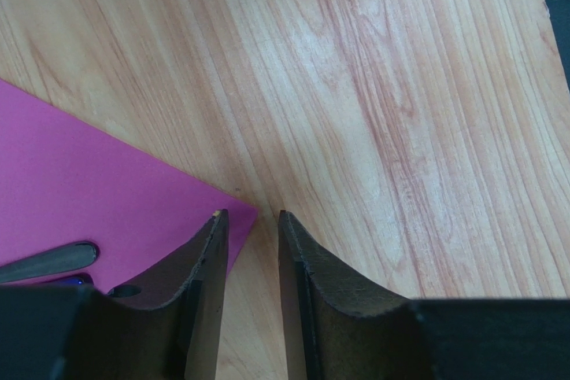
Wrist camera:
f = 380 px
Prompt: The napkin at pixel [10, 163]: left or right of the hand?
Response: Left, I think.

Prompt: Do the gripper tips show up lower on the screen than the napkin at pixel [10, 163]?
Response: Yes.

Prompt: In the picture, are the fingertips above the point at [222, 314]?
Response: Yes.

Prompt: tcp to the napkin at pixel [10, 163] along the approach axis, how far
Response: 2.8 centimetres ahead.

